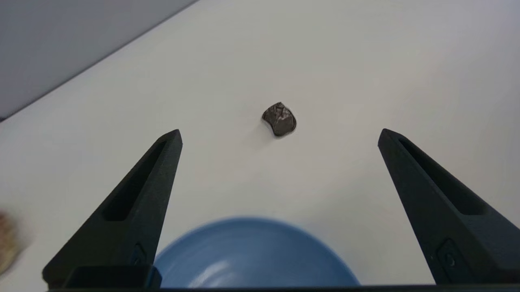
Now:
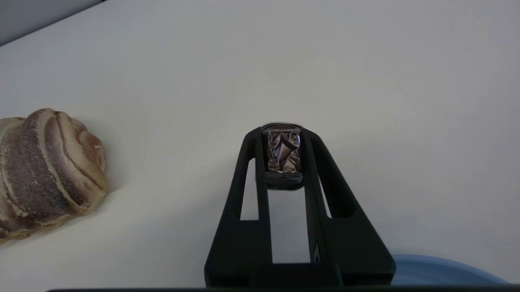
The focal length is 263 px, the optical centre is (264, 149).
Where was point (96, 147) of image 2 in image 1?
[4, 220]
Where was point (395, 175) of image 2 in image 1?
[221, 180]
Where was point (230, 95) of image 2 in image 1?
[106, 160]
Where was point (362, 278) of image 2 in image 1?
on the gripper
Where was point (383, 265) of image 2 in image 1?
on the gripper
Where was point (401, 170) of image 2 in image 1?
[224, 176]
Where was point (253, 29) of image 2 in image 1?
[115, 114]
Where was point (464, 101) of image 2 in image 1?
[253, 124]
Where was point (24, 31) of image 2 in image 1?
out of view
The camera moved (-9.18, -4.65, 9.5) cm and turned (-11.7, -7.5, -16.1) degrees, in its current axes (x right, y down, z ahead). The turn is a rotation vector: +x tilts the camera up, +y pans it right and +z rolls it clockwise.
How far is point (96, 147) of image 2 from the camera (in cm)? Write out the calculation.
In image 1: (4, 220)
Lens distortion: small
Corrected for the turn = (4, 220) rotated by (11.7, 7.5, 16.1) degrees = (64, 100)
Disparity in y = 100 - 147 = -47 px
Pixels from centre = 100 - 149 = -49 px
Depth = (focal length * move down - pixels from centre * move ahead) / disparity = (263 * (-4.65) - (-49) * 9.5) / (-47) = (-1222.95 - (-465.5)) / (-47) = -757.45 / (-47) = 16.1 cm
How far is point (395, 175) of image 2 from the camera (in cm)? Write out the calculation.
In image 1: (221, 180)
Lens distortion: small
Corrected for the turn = (221, 180) rotated by (11.7, 7.5, 16.1) degrees = (256, 118)
Disparity in x = 256 - 395 = -139 px
Pixels from centre = 256 - 264 = -8 px
Depth = (focal length * move right - pixels from centre * move ahead) / disparity = (263 * (-9.18) - (-8) * 9.5) / (-139) = (-2414.34 - (-76)) / (-139) = -2338.34 / (-139) = 16.8 cm
